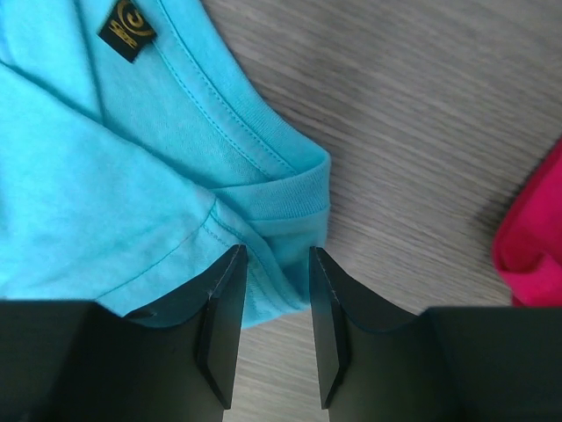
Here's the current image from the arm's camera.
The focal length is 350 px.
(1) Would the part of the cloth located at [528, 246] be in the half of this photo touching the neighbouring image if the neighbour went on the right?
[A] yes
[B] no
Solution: A
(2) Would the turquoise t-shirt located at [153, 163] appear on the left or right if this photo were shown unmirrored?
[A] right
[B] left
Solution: B
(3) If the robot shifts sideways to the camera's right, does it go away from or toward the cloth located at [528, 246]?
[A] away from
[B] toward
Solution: B
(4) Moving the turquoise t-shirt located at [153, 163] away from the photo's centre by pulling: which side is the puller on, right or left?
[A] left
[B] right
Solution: A
